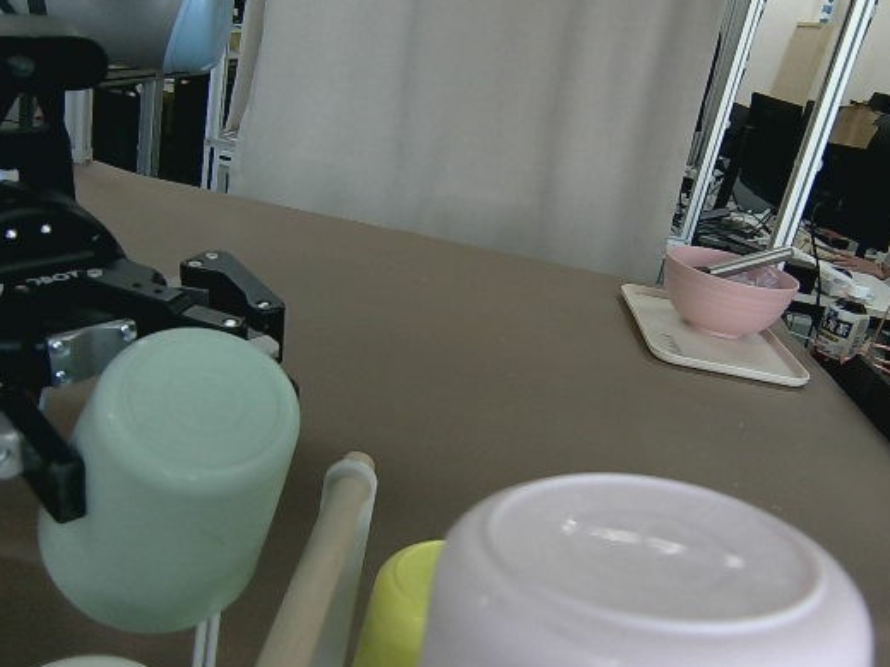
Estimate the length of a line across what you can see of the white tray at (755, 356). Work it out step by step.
Real size ≈ 25.4 cm
Edge pixels: (633, 314), (806, 379)
Size in pixels = √((806 - 633)² + (379 - 314)²) = 185 px
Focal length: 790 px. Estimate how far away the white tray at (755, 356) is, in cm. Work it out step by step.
Depth = focal length × real size / size in pixels = 790 × 25.4 / 185 = 108.5 cm
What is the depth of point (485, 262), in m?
1.273
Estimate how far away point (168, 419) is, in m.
0.245
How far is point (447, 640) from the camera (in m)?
0.092
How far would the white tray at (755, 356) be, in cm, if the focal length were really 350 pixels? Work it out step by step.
Depth = focal length × real size / size in pixels = 350 × 25.4 / 185 = 48.1 cm
